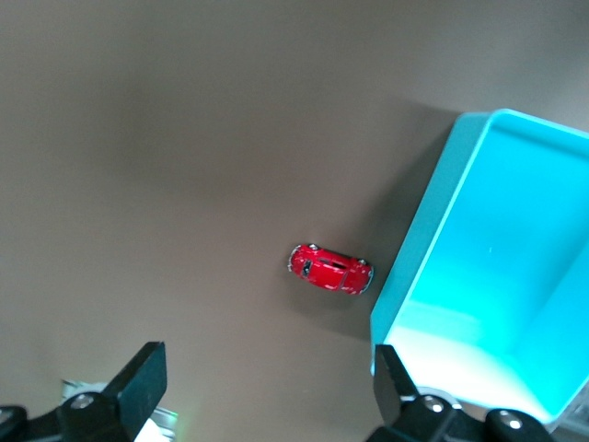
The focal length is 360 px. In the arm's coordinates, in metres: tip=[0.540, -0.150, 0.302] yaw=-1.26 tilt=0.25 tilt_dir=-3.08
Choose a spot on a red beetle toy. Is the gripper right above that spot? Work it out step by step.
Red beetle toy: at (332, 271)
Where the gripper would land: (300, 186)
Offset right in the image ≈ 0.041 m
Offset up in the image ≈ -0.101 m
Image right, in the arm's axes = (cos(yaw), sin(yaw)) = (cos(-1.26), sin(-1.26)) = (0.306, -0.952)
Image up, in the arm's axes = (-sin(yaw), cos(yaw)) = (0.952, 0.306)
Move = offset right × image right + offset up × image up = 0.041 × (0.306, -0.952) + (-0.101) × (0.952, 0.306) = (-0.084, -0.070) m
Target = tip + move = (0.540, -0.150) + (-0.084, -0.070) = (0.456, -0.220) m
Distance to move = √((-0.084)² + (-0.070)²) = 0.109 m
Lined up (within 0.02 m)? 0.109 ≥ 0.02, so no
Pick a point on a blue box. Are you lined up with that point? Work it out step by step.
Blue box: at (481, 308)
Where the gripper would land: (300, 186)
Offset right in the image ≈ 0.252 m
Offset up in the image ≈ -0.174 m
Image right, in the arm's axes = (cos(yaw), sin(yaw)) = (cos(-1.26), sin(-1.26)) = (0.306, -0.952)
Image up, in the arm's axes = (-sin(yaw), cos(yaw)) = (0.952, 0.306)
Move = offset right × image right + offset up × image up = 0.252 × (0.306, -0.952) + (-0.174) × (0.952, 0.306) = (-0.089, -0.293) m
Target = tip + move = (0.540, -0.150) + (-0.089, -0.293) = (0.451, -0.443) m
Distance to move = √((-0.089)² + (-0.293)²) = 0.306 m
Lined up (within 0.02 m)? 0.306 ≥ 0.02, so no
